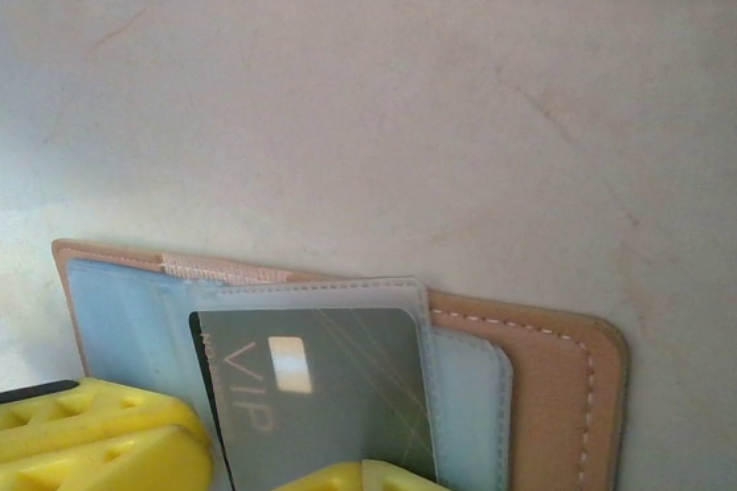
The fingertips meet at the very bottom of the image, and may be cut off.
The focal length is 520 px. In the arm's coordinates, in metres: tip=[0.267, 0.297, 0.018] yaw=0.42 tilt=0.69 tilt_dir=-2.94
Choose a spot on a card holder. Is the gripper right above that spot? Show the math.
Card holder: at (557, 383)
Going straight down, the gripper lands at: (385, 471)
Gap right in the image ~ 0.030 m
Gap up in the image ~ 0.029 m
Image right, in the arm's axes = (cos(yaw), sin(yaw)) = (cos(0.42), sin(0.42)) = (0.913, 0.408)
Image up, in the arm's axes = (-sin(yaw), cos(yaw)) = (-0.408, 0.913)
Move = gap right * image right + gap up * image up = 0.030 * (0.913, 0.408) + 0.029 * (-0.408, 0.913) = (0.016, 0.039) m
Target = tip + move = (0.267, 0.297) + (0.016, 0.039) = (0.283, 0.336) m
Length of the move = sqrt(0.016**2 + 0.039**2) = 0.042 m
Lined up (within 0.02 m)? 0.042 >= 0.02, so no
